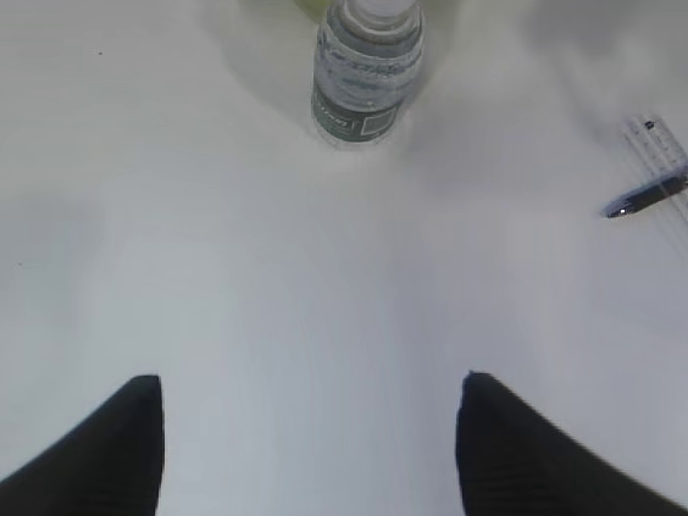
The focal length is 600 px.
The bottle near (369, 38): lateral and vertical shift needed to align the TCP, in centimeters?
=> right 3.1 / up 6.8
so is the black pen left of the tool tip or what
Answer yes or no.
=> No
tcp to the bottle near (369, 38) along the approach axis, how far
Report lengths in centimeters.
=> 21.6
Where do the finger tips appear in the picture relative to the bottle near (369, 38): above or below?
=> Below
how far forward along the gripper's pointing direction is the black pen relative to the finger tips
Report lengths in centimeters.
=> 31.5
